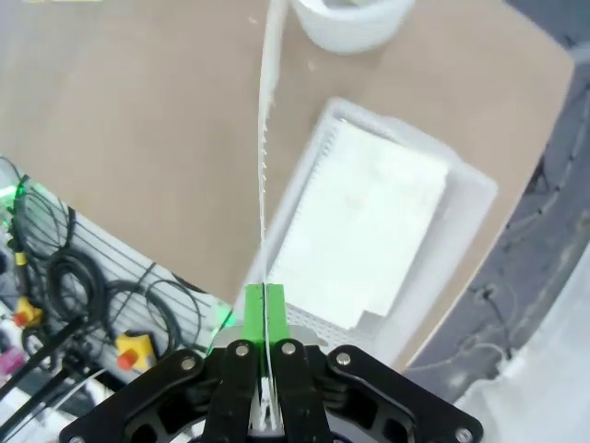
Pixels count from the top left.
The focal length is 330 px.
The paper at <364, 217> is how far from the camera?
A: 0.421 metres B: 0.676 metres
A: 0.421 metres
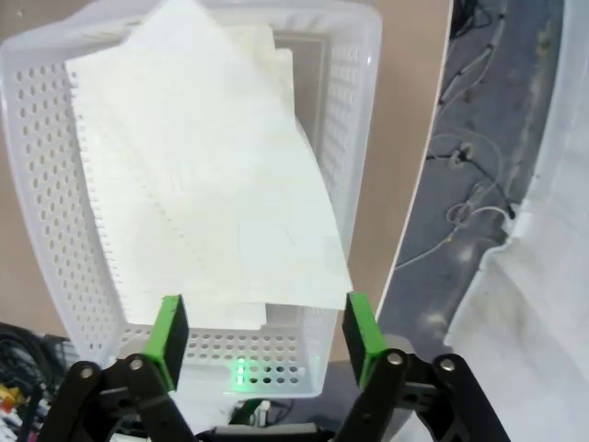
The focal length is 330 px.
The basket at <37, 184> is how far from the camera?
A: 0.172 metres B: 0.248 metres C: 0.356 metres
A: 0.172 metres
